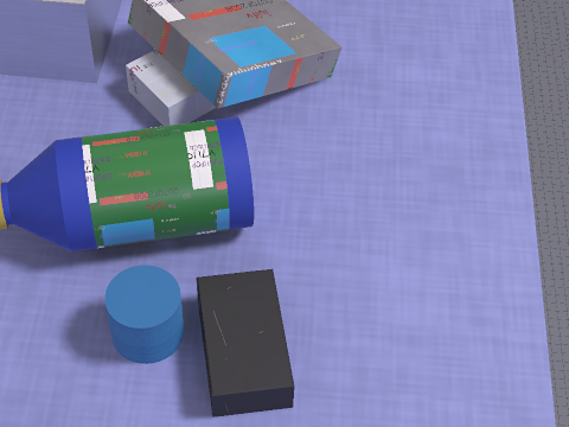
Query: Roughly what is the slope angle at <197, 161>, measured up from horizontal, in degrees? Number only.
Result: 24
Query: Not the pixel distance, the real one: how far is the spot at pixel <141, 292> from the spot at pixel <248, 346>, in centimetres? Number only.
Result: 6.8
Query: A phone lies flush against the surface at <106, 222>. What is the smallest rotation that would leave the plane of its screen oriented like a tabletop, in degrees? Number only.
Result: 73
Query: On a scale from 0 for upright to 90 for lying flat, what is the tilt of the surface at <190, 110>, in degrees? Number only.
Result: 0
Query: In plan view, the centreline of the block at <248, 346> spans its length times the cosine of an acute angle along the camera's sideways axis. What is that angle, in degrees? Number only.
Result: 81
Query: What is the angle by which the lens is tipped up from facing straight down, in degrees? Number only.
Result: 38
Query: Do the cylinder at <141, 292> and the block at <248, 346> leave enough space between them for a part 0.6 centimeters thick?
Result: Yep
